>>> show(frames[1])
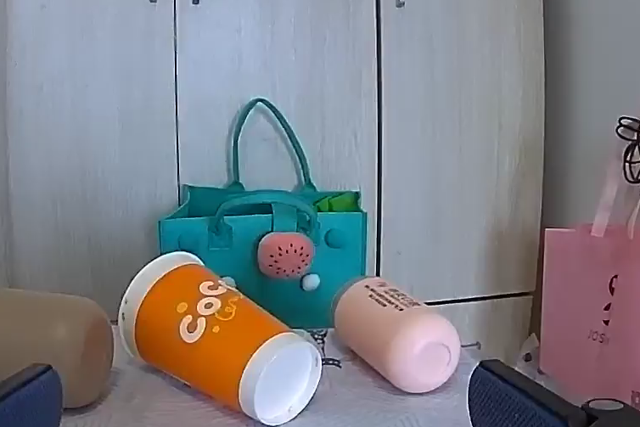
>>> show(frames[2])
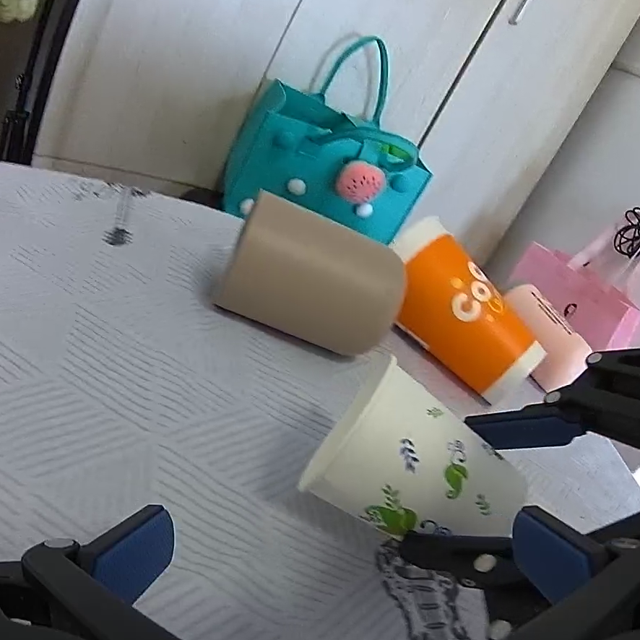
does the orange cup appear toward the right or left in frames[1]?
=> left
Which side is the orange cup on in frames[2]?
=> right
